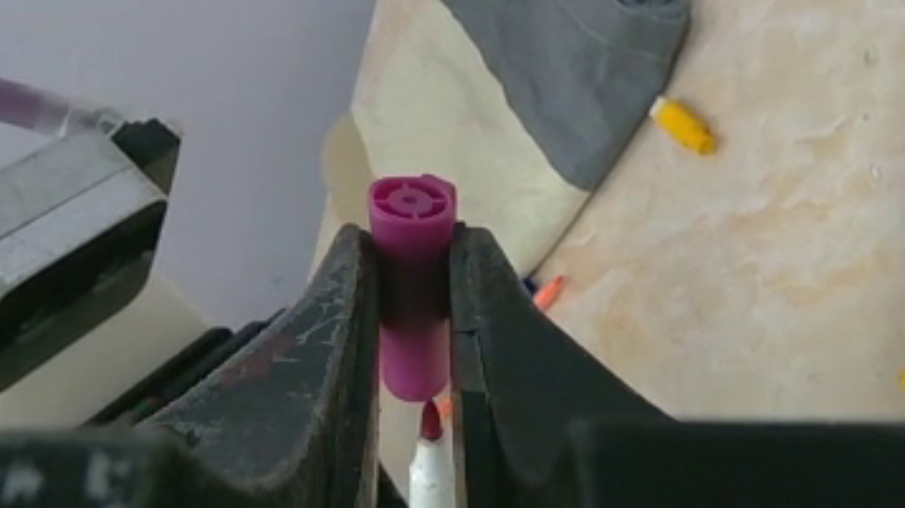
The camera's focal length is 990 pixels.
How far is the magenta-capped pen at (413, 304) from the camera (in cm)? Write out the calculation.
Actual span ≈ 3.3 cm
Endpoints: (413, 178), (413, 400)
Span in pixels = 400 − 178 = 222 px
Depth = focal length × actual span ÷ span in pixels = 990 × 3.3 ÷ 222 = 14.7 cm
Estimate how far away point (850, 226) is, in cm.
37.6
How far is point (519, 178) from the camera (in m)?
0.531
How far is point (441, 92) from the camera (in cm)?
60.3
